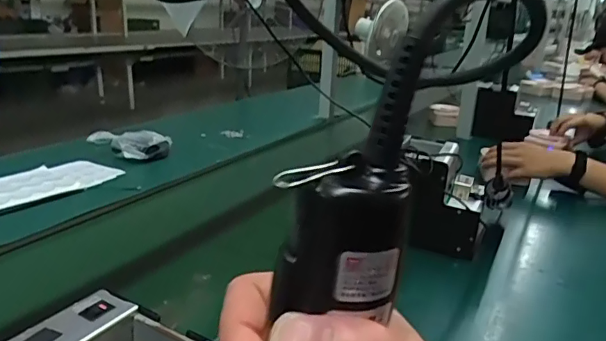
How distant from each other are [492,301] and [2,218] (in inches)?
30.43

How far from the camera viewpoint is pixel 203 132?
137.4cm

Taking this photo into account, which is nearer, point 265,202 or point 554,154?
point 265,202

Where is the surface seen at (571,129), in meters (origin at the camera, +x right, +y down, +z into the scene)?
(0.690, -0.106, 1.306)

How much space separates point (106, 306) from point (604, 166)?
0.983m

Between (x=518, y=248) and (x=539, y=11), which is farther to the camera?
(x=518, y=248)

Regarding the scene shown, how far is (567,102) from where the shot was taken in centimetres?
213.0

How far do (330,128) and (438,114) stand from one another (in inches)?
14.49

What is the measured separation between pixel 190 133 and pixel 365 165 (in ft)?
3.857

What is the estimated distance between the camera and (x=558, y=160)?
3.439 ft

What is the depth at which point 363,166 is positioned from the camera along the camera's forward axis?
15.9 centimetres

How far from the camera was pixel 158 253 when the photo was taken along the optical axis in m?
0.768

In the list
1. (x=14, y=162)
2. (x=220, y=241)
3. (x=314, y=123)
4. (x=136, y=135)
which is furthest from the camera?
(x=314, y=123)

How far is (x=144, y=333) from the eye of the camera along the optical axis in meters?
0.353

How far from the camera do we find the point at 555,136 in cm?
131.6

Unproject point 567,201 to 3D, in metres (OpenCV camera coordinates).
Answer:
(0.552, 0.065, 1.061)

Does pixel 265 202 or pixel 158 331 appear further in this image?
pixel 265 202

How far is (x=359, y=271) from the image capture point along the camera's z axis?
0.501 feet

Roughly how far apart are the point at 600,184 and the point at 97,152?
1.080 meters

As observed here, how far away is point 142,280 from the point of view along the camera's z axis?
0.708 meters

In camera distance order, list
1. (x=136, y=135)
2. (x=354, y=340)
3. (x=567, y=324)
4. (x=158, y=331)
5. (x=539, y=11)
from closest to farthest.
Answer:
1. (x=354, y=340)
2. (x=539, y=11)
3. (x=158, y=331)
4. (x=567, y=324)
5. (x=136, y=135)

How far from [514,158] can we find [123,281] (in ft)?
2.663

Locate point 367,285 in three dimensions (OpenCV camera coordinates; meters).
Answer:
(0.020, 0.035, 0.155)
